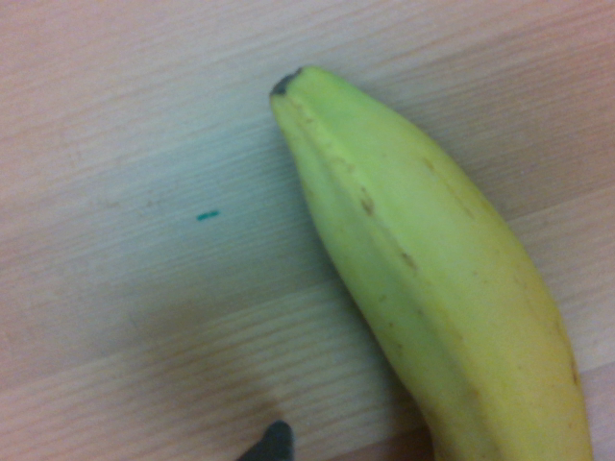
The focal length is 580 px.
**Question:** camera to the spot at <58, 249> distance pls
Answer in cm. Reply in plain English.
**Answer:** Relative to the camera, the spot at <58, 249> sits at a depth of 13.2 centimetres.

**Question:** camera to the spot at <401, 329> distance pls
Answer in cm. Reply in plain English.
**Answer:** Relative to the camera, the spot at <401, 329> sits at a depth of 10.8 centimetres.

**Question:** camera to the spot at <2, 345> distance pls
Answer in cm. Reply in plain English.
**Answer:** Relative to the camera, the spot at <2, 345> sits at a depth of 13.4 centimetres.

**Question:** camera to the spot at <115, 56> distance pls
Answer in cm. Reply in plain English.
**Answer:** Relative to the camera, the spot at <115, 56> sits at a depth of 13.0 centimetres.

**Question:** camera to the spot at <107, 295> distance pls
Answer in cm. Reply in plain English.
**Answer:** Relative to the camera, the spot at <107, 295> sits at a depth of 13.4 centimetres.

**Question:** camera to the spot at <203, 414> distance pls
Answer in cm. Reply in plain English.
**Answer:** Relative to the camera, the spot at <203, 414> sits at a depth of 13.8 centimetres.

